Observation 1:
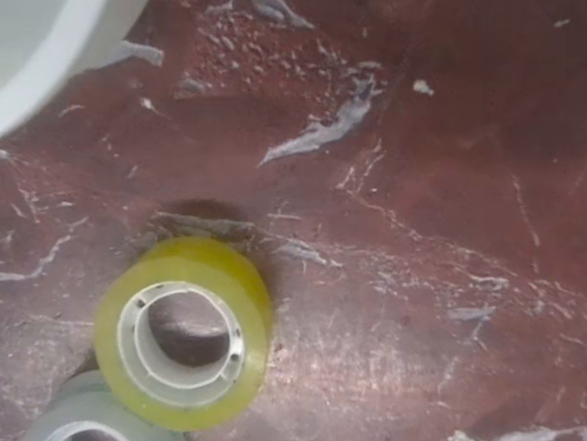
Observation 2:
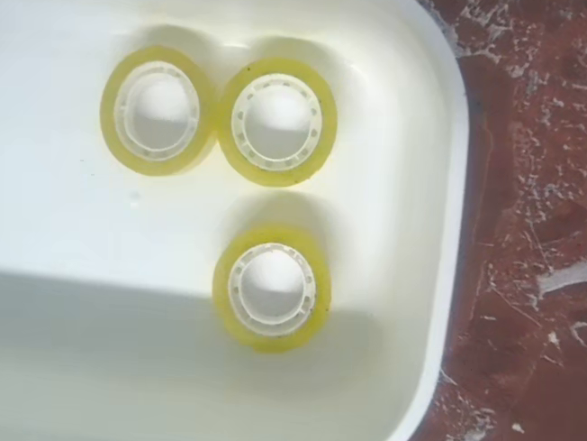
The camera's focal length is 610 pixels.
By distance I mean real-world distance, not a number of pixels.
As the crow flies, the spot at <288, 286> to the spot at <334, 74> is 8.6 cm.
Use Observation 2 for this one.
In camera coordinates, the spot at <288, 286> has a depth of 26.3 cm.
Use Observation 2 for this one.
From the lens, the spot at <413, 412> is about 20.1 cm away.
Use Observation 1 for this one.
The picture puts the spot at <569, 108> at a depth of 16.1 cm.
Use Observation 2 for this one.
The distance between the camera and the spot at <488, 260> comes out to 26.3 cm.
